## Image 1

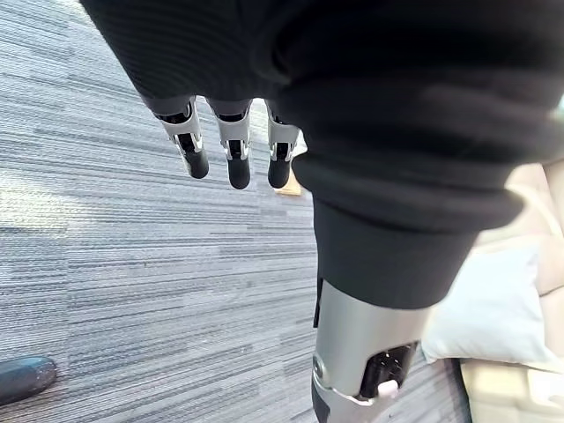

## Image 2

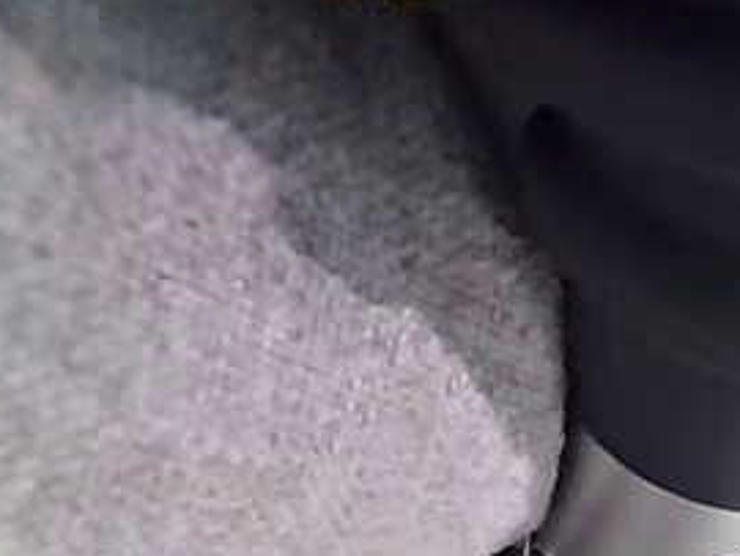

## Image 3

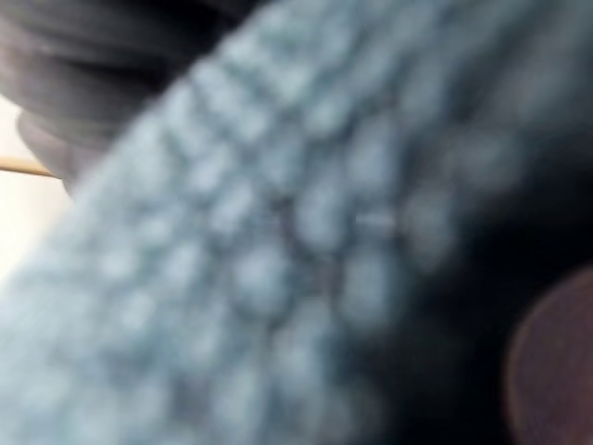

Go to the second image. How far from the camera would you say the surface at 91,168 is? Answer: About 68 millimeters
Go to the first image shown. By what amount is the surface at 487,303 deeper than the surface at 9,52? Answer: About 457 millimeters
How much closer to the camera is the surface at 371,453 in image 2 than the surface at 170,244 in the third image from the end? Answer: 505 millimeters
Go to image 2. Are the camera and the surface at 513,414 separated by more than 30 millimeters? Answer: Yes
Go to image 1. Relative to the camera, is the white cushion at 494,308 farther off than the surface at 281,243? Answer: Yes
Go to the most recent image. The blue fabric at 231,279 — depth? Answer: About 44 millimeters
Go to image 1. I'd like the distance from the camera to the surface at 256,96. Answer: About 79 millimeters
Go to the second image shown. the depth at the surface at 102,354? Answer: About 69 millimeters
